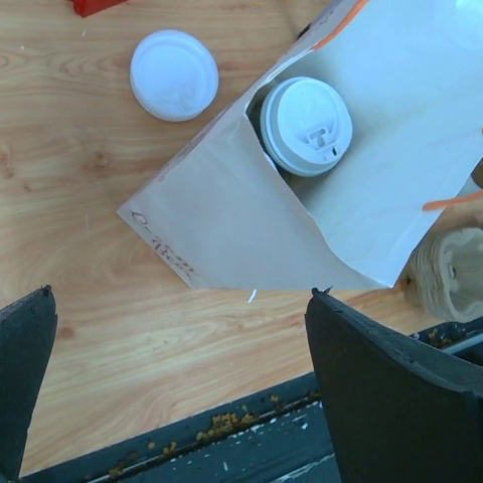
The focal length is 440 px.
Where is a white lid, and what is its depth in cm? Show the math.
Location: (172, 64)
Endpoints: (174, 30), (174, 121)
Size in pixels = 121 − 30 = 91 px
Physical size ≈ 9.5 cm
Distance from the camera = focal length × physical size / size in pixels = 440 × 9.5 / 91 = 45.9 cm
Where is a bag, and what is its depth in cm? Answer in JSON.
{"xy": [427, 64], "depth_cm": 32.7}
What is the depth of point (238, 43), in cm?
51.4
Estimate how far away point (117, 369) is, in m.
0.42
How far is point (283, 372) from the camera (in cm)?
49.1
